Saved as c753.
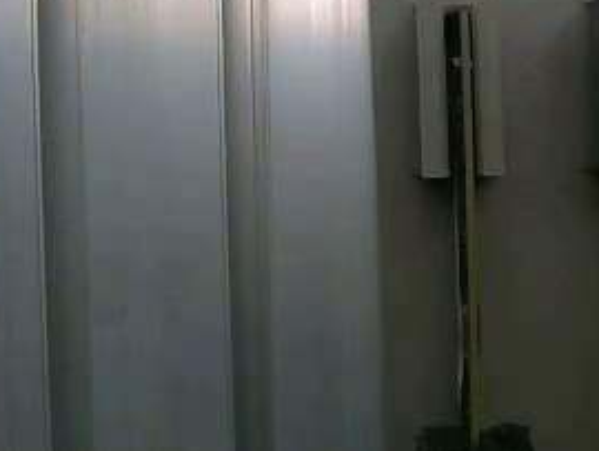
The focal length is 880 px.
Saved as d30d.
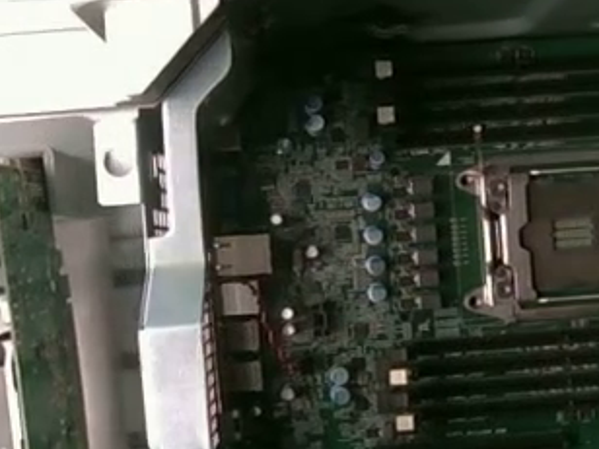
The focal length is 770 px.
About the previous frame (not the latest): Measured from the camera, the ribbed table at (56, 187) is 19.8 cm away.
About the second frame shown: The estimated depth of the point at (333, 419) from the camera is 35.3 cm.
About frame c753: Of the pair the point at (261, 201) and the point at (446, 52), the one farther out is the point at (261, 201).
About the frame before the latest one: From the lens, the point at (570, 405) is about 17.8 cm away.
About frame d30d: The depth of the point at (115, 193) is 22.3 cm.
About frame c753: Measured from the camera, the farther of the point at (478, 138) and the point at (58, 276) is the point at (58, 276).
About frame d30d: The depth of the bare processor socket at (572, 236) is 34.8 cm.
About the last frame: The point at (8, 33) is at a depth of 24.4 cm.
